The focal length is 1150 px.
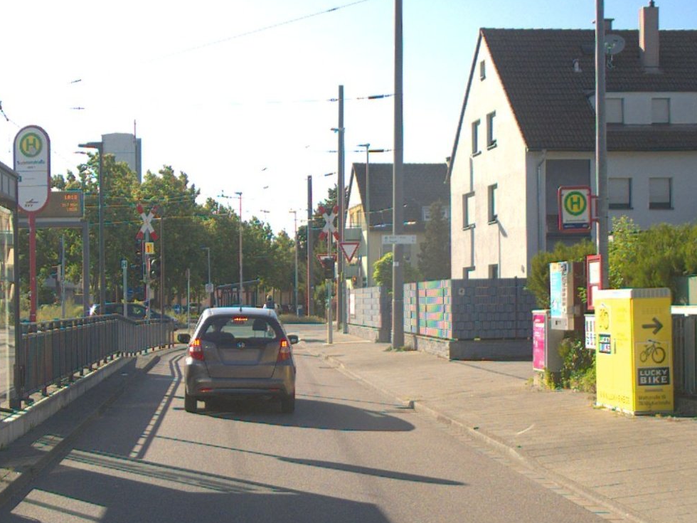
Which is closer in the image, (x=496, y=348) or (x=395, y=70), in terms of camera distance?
(x=496, y=348)

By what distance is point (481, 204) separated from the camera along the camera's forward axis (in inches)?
1857

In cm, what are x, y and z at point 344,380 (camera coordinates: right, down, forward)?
(-9, 243, 2469)

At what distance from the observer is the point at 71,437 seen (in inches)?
500

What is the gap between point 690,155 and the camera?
4290cm

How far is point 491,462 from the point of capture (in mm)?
12029

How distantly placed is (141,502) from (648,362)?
792 cm

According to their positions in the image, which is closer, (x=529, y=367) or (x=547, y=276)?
(x=547, y=276)

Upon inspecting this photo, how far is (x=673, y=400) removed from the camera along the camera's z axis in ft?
48.2

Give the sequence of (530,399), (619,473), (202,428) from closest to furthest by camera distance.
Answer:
(619,473) < (202,428) < (530,399)

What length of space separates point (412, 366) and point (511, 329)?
10.3 feet

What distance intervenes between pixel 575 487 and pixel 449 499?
1497 millimetres

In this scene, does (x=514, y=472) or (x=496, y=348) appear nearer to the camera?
(x=514, y=472)

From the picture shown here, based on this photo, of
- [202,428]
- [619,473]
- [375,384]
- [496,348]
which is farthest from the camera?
[496,348]

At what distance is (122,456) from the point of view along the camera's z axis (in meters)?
11.7

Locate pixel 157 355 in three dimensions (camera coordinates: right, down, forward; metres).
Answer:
(-5.35, 2.50, 31.85)

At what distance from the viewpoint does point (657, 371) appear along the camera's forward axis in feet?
48.0

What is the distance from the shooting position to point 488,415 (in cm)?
1566

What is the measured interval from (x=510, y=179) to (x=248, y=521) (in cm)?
3608

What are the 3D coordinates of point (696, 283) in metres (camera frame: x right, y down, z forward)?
(4.50, 0.29, 15.40)

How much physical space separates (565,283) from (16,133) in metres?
8.72

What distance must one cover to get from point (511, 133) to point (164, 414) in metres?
29.0

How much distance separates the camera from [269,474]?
1085 centimetres
